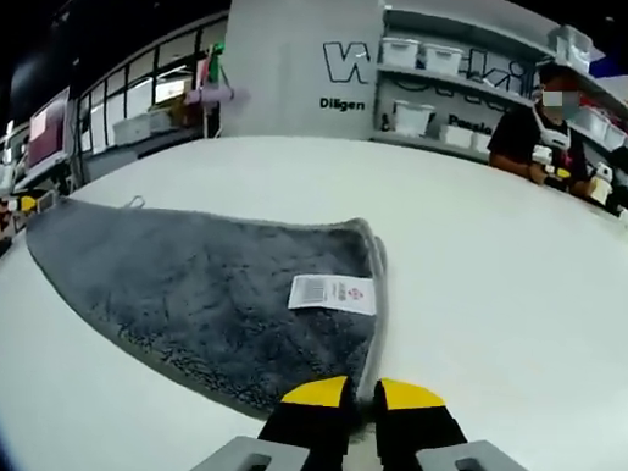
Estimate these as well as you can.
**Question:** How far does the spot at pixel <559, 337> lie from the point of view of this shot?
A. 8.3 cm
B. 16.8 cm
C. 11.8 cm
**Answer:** C

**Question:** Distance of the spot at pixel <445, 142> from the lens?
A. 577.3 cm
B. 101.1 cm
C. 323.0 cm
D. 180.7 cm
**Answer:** D

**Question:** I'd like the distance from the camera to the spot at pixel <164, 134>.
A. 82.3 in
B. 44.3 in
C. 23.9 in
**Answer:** A

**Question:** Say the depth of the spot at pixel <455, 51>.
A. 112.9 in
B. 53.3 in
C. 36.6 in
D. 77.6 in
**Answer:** B

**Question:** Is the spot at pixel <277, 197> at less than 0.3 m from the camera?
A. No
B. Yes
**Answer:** A

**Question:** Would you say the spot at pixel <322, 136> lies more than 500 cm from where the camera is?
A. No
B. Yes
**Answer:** A

